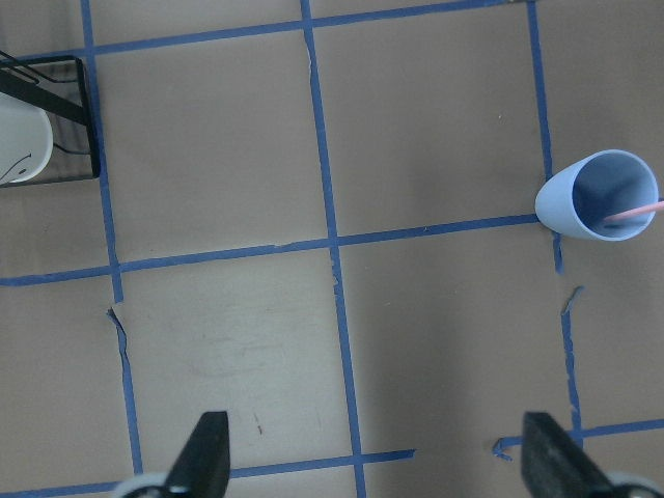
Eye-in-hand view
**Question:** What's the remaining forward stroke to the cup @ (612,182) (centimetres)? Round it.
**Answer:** 32

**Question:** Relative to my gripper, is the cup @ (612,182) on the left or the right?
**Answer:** right

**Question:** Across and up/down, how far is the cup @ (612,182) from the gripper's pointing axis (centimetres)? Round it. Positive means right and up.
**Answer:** 25, 9

